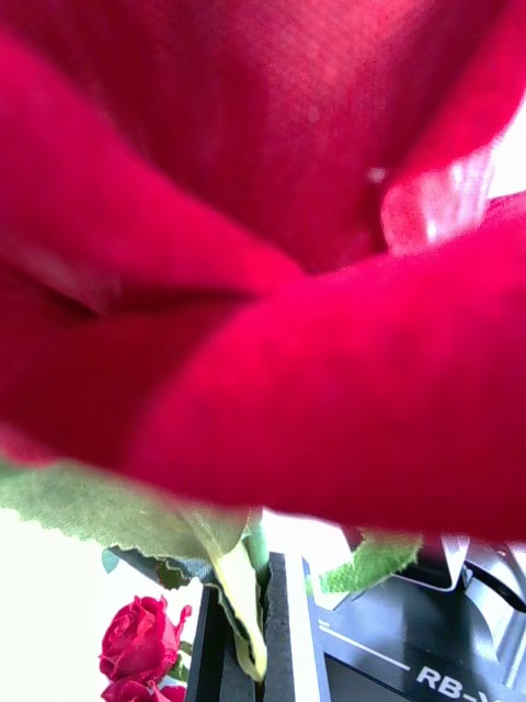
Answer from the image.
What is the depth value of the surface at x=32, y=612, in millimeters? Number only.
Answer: 415
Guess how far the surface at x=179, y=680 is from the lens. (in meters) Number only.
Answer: 0.401
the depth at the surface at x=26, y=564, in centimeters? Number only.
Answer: 46.1
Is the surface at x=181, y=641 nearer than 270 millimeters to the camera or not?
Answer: No
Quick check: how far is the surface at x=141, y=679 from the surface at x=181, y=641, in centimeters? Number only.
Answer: 5.8
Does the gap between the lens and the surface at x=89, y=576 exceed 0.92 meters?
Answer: No
